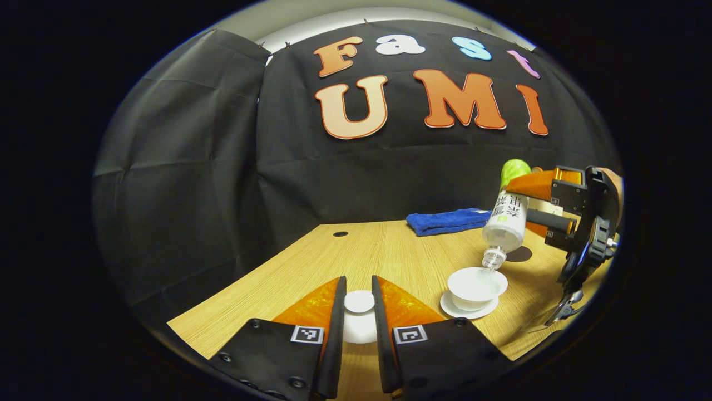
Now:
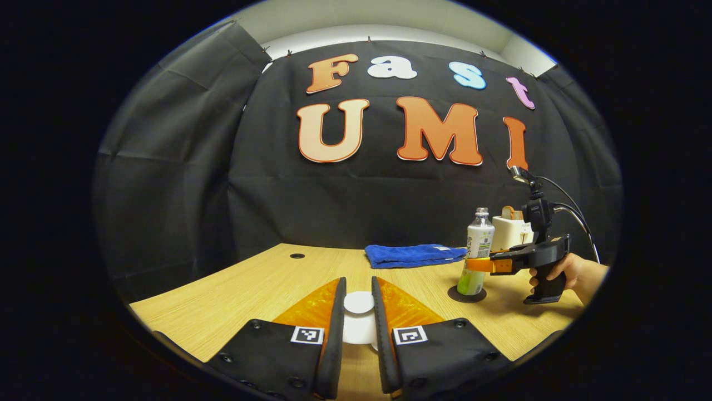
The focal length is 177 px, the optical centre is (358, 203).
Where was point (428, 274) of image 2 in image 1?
[473, 237]
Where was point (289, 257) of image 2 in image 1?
[333, 236]
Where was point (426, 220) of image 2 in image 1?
[462, 186]
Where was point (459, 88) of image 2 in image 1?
[468, 59]
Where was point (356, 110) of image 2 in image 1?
[375, 86]
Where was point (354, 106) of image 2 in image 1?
[372, 83]
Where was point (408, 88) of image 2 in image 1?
[420, 62]
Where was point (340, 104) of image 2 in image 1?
[358, 83]
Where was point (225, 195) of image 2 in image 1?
[256, 186]
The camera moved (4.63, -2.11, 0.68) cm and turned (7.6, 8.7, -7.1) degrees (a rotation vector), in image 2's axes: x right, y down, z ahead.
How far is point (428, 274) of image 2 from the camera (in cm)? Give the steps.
Match in image 1: (473, 237)
Lens distortion: too large to triangulate
Estimated depth ≈ 46.1 cm
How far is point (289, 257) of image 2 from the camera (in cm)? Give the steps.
Match in image 1: (333, 236)
Lens distortion: too large to triangulate
Estimated depth ≈ 58.4 cm
